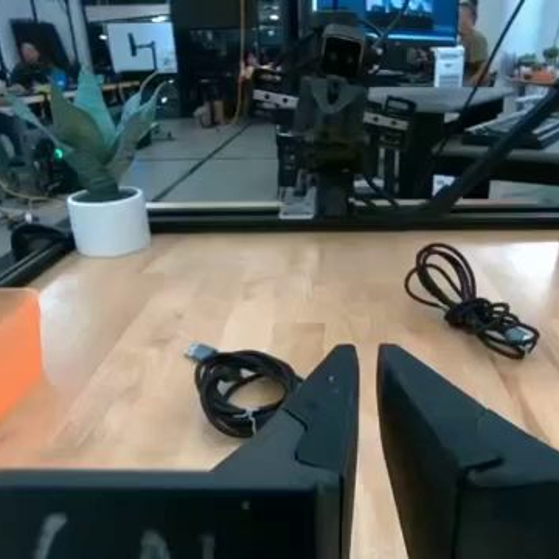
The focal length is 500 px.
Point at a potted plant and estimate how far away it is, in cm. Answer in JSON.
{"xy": [98, 142], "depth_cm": 63.4}
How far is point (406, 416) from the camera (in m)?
0.079
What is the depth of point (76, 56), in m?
5.197
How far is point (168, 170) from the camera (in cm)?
536.3
